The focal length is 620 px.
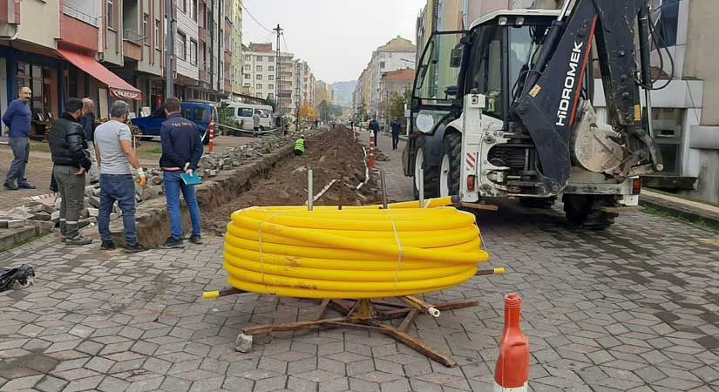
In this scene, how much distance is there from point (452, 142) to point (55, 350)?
609 cm

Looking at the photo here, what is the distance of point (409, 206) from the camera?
5656 millimetres

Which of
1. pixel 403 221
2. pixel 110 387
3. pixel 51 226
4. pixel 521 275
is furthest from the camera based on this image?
pixel 51 226

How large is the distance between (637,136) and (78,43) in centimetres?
2067

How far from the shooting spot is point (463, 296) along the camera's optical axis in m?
5.84

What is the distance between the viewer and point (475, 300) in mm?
5477

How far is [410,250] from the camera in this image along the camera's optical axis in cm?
423

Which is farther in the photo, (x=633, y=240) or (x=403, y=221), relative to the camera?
(x=633, y=240)

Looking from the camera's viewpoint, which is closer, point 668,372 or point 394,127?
point 668,372

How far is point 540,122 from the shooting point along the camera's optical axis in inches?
315

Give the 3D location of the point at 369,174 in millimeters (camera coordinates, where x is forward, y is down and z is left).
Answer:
(17734, -608, -273)

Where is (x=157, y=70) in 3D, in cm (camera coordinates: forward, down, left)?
(3438, -691, 1117)

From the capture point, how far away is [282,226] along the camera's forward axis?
4.32 metres

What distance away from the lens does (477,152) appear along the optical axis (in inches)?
328

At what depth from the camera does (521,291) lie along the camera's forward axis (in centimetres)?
607

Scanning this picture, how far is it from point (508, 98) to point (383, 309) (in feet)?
14.7

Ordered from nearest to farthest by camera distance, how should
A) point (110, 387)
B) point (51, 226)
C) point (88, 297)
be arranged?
1. point (110, 387)
2. point (88, 297)
3. point (51, 226)

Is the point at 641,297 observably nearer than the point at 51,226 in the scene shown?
Yes

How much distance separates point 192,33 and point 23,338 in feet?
139

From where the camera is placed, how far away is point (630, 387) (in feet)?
12.8

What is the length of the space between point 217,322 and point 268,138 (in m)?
30.8

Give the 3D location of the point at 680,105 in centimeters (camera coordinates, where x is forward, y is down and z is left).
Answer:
(1677, -243, -864)

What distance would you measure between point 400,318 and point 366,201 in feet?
24.2
